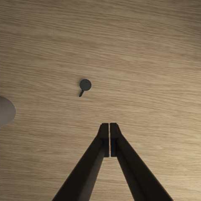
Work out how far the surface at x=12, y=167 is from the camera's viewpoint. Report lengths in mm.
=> ~366 mm
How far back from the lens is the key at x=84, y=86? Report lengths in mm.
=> ~290 mm
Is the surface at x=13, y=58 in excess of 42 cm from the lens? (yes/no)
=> no
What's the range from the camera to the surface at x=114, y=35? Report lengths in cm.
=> ~26 cm
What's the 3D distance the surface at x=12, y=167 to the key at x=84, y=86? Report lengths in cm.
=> ~31 cm
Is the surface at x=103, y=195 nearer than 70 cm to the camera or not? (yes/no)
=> yes
